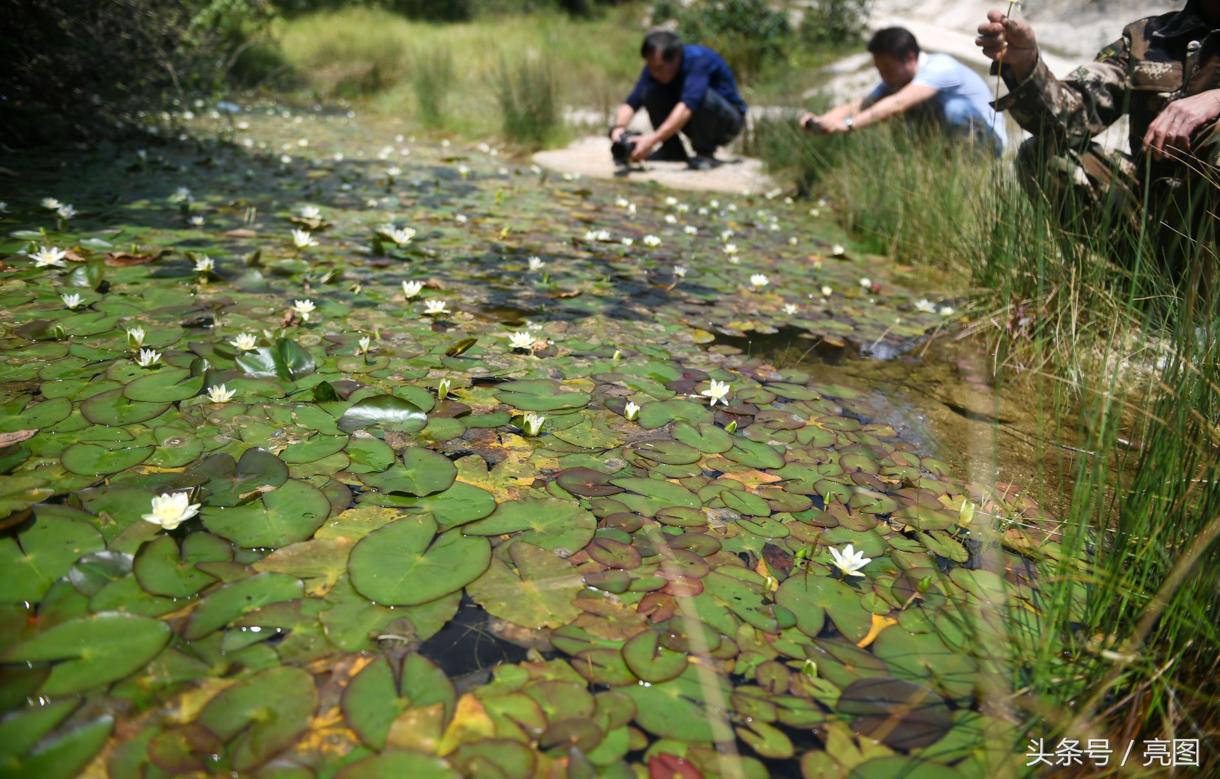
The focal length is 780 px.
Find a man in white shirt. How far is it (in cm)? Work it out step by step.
Pixel: (917, 93)
Endpoints: (805, 115), (988, 100)
Apparent size = √((988 - 805)² + (115 - 100)²) = 184 px
True size ≈ 98.1 cm
Distance from the camera = focal length × true size / apparent size = 780 × 98.1 / 184 = 415.9 cm
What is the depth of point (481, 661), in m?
1.587
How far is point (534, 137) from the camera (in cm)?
590.1
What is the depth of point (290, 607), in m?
1.620
